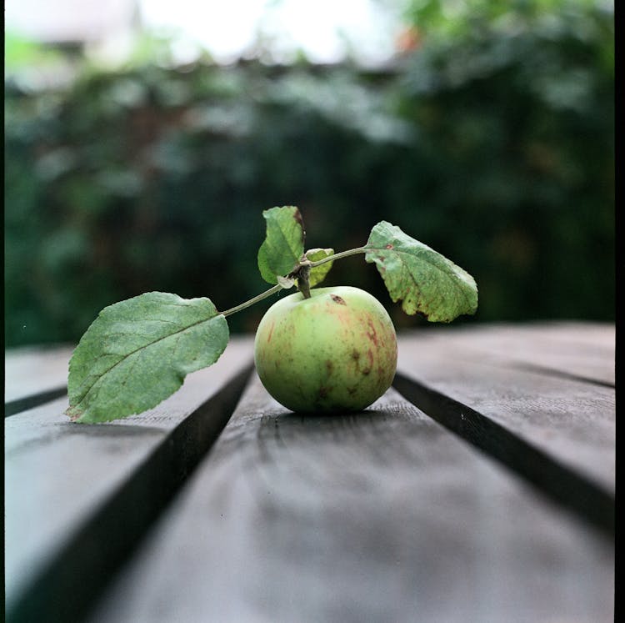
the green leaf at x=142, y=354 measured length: 7.5 cm
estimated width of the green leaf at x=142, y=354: 4.4 cm
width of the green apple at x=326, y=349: 6.1 cm
